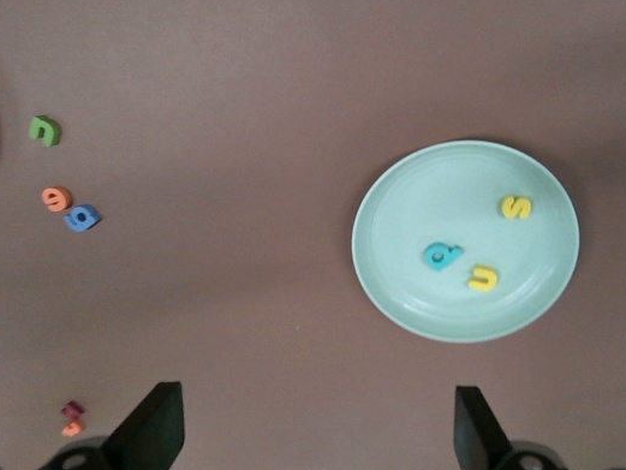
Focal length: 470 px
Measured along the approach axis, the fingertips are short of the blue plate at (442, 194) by 262mm.
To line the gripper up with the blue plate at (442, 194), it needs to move 93mm to the right.
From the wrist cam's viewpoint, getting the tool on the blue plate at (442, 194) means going up.
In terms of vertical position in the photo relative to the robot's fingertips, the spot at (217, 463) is further down.
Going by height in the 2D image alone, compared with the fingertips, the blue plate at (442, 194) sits higher.
